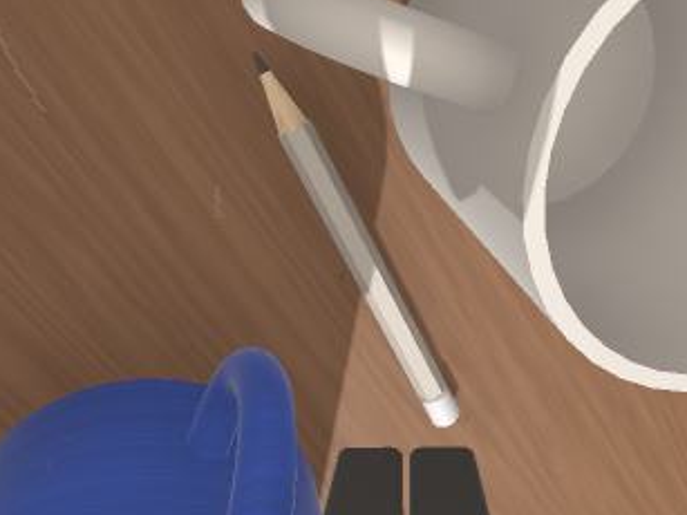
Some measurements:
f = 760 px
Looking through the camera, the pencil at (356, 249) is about 7.3 inches away.
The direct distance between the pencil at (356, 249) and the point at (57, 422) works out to 3.2 inches.
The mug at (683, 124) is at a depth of 6.7 inches.
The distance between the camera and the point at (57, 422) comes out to 7.3 inches.
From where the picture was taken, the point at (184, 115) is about 6.9 inches away.
